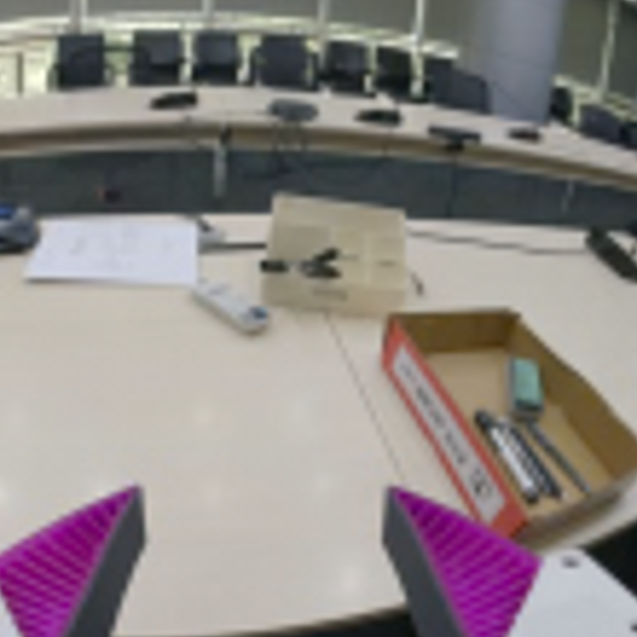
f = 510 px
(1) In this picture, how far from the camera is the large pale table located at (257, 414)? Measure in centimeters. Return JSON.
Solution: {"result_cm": 58}
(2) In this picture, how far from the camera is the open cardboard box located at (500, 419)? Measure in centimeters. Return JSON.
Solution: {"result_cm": 62}
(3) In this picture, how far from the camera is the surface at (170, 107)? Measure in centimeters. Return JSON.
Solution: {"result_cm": 199}
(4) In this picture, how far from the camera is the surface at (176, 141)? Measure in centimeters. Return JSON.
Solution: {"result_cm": 188}
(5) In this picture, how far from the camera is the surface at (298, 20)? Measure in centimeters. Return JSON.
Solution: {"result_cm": 507}
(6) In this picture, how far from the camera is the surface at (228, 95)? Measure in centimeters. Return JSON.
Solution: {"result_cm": 237}
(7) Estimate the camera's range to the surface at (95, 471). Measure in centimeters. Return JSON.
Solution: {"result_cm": 47}
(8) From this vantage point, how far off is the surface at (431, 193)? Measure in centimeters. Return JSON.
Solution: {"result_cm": 243}
